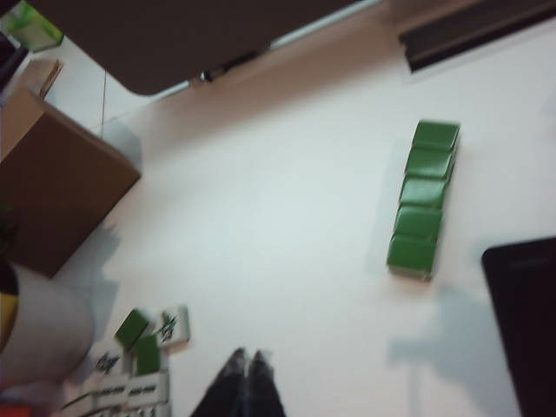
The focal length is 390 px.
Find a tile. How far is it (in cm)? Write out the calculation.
Location: (418, 221)
Edges: (416, 236), (420, 207)
Span in the image = √((420 − 416)² + (236 − 207)²) = 29 px
True span ≈ 3.1 cm
Distance = focal length × true span ÷ span in the image = 390 × 3.1 ÷ 29 = 41.7 cm
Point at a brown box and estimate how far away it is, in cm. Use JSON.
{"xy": [62, 177], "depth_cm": 54.8}
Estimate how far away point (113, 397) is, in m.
0.482
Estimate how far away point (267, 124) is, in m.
0.584
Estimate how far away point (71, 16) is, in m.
0.500
